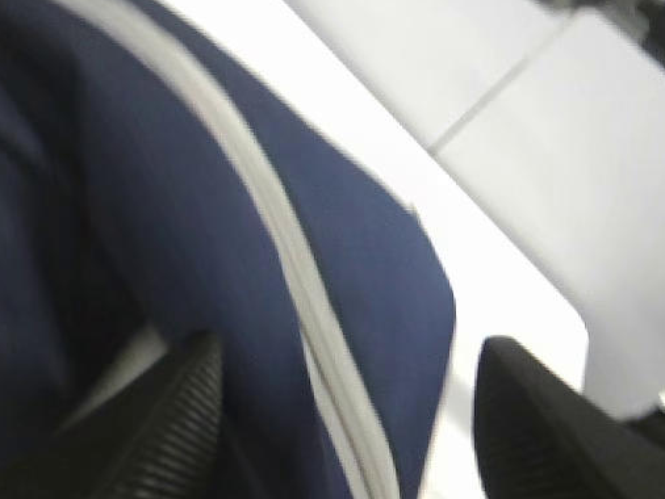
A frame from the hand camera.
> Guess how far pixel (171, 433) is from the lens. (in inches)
3.5 in
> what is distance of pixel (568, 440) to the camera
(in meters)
0.082 m
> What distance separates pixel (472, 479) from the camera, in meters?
0.438 m
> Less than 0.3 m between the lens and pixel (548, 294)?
No
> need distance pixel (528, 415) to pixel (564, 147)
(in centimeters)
63.2 cm
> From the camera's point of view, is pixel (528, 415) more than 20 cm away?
No
